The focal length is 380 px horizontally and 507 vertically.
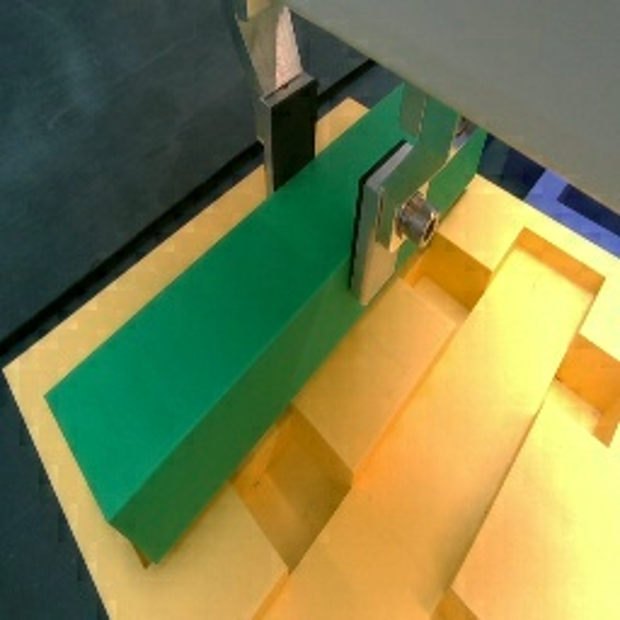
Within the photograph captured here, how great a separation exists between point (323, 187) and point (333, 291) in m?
0.034

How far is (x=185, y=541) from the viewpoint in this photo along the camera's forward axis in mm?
127

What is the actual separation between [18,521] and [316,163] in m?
0.193

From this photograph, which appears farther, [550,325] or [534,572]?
[550,325]

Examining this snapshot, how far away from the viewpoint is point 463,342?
0.172 m

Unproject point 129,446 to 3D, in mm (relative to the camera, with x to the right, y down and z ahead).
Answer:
(-44, 25, 95)

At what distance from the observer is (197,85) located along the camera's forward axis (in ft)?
0.963

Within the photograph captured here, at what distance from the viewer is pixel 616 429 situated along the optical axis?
14.3cm

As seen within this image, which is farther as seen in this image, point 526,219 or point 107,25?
point 107,25

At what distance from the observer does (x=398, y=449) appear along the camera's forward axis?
0.150 meters

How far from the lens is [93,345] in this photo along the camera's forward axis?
16.7cm

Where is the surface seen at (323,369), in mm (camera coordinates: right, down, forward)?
(9, 18, 158)

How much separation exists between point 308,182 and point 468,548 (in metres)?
0.114

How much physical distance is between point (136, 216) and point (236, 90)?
0.113 metres

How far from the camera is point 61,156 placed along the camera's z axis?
24.8 centimetres

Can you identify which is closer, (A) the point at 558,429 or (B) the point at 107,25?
(A) the point at 558,429

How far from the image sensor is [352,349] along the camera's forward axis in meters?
0.162

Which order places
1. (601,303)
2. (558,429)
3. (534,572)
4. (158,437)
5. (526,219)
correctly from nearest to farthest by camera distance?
(158,437), (534,572), (558,429), (601,303), (526,219)

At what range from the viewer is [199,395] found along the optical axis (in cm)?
10.2

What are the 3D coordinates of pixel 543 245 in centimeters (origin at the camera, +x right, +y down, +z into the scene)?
(12.2, -2.6, 19.1)

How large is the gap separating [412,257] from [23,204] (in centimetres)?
24.0

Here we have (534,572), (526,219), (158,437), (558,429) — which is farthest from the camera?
(526,219)

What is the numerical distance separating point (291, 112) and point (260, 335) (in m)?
0.061
